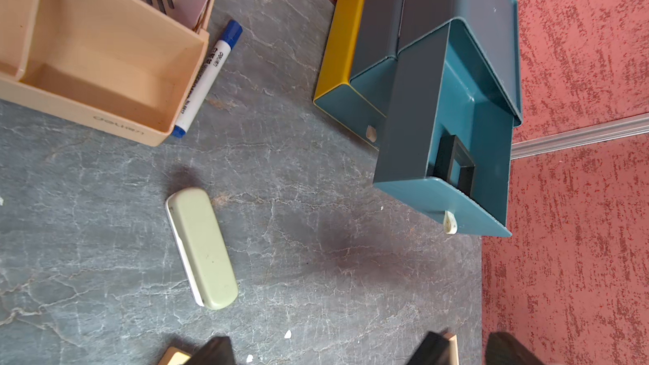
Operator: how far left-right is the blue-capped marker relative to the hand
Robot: 15.5 centimeters left.
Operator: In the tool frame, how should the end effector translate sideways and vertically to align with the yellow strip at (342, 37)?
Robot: 2.4 centimeters left / 9.2 centimeters up.
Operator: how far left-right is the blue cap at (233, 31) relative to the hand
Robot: 14.4 centimeters left.
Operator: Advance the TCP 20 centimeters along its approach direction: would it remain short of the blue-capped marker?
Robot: Yes.
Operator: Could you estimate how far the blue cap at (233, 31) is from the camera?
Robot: 31.4 centimeters.
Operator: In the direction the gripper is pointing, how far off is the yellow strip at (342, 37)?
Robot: 38.0 centimeters.
